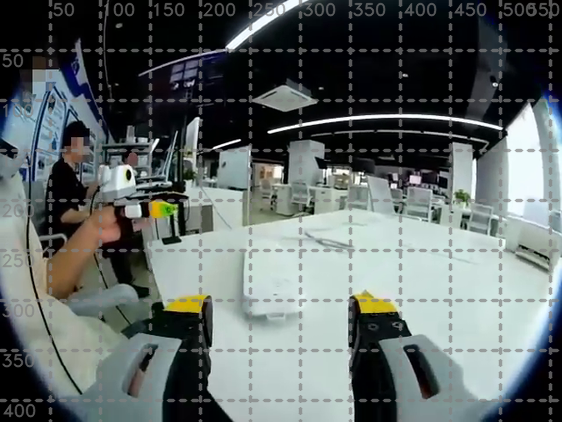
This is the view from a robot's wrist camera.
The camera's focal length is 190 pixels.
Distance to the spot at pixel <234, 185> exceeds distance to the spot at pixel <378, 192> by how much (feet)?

4.0 ft

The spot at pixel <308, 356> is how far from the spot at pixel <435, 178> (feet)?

20.7 ft

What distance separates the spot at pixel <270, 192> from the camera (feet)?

16.6 ft

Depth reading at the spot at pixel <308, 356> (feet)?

0.5 ft

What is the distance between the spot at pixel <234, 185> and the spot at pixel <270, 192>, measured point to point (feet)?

8.3 ft

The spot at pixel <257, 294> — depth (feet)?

0.6 ft

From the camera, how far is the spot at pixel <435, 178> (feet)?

13.5 ft

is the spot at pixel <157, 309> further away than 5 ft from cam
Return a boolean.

false

